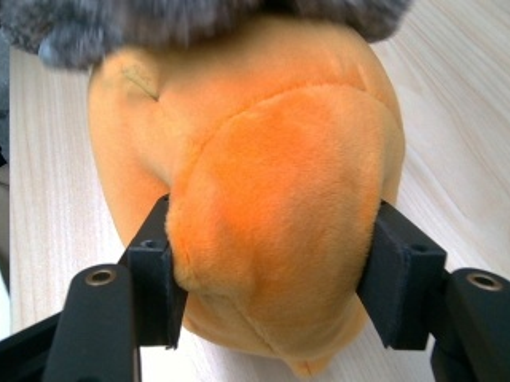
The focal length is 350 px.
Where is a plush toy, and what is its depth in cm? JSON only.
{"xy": [246, 123], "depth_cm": 7.3}
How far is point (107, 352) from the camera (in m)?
0.049
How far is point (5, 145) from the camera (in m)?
1.101
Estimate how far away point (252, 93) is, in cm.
7.5
